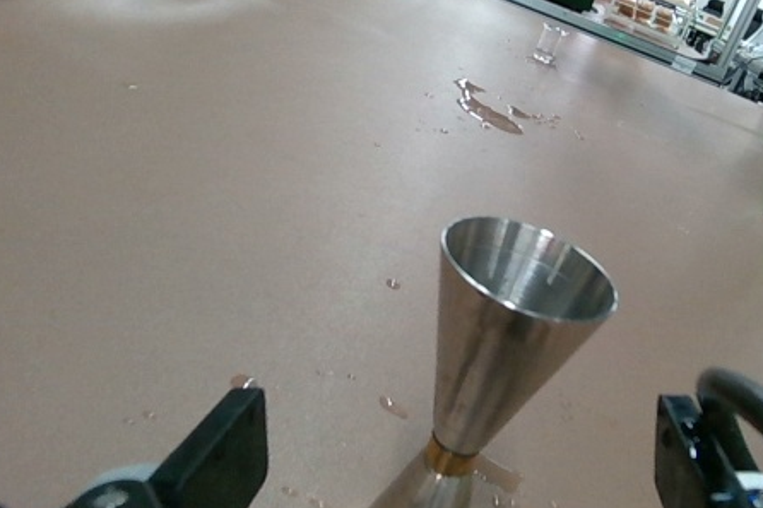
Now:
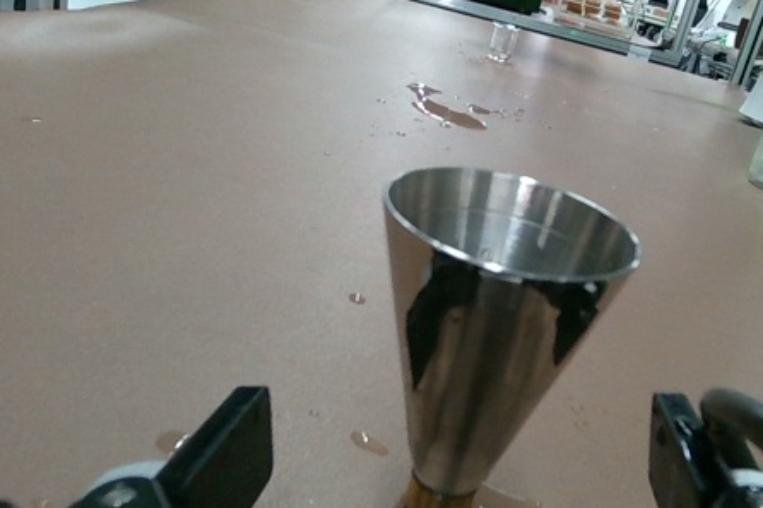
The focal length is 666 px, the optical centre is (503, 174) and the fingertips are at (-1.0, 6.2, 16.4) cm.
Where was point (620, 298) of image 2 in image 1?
[603, 330]
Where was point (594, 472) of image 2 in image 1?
[571, 458]
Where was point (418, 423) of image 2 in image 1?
[440, 397]
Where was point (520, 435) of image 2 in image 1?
[514, 420]
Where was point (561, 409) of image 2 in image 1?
[552, 402]
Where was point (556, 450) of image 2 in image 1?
[543, 435]
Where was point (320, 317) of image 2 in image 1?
[362, 296]
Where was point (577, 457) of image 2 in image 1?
[559, 443]
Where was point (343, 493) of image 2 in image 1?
[369, 443]
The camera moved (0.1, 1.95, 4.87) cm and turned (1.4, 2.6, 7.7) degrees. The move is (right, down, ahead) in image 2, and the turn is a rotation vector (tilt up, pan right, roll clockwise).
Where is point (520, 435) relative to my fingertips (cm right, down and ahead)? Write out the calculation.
Same point in image 1: (514, 420)
Lens distortion: small
Without the rotation = (514, 420) rotated by (-1.4, -2.6, -7.7) degrees = (518, 437)
Parallax in x = 518 - 520 = -2 px, too small to triangulate
Depth by eye ≈ 24.6 cm
Right of the camera = (x - centre x) × depth / focal length = (520 - 503) × 24.6 / 666 = 0.6 cm
Down from the camera = (y - centre y) × depth / focal length = (435 - 174) × 24.6 / 666 = 9.6 cm
From the fingertips = (right, down, depth) - fingertips = (0.6, 9.6, 24.6) - (-1.0, 6.2, 16.4) = (1.6, 3.4, 8.2) cm
Would the fingertips close on that exact spot? no
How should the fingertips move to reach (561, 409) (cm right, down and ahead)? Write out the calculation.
Same point in image 1: (552, 402)
Lens distortion: small
Without the rotation = (552, 402) rotated by (-1.4, -2.6, -7.7) degrees = (553, 413)
Parallax in x = 553 - 561 = -8 px, too small to triangulate
Depth by eye ≈ 26.7 cm
Right of the camera = (x - centre x) × depth / focal length = (561 - 503) × 26.7 / 666 = 2.3 cm
Down from the camera = (y - centre y) × depth / focal length = (409 - 174) × 26.7 / 666 = 9.4 cm
From the fingertips = (right, down, depth) - fingertips = (2.3, 9.4, 26.7) - (-1.0, 6.2, 16.4) = (3.3, 3.2, 10.3) cm
Would the fingertips close on that exact spot? no
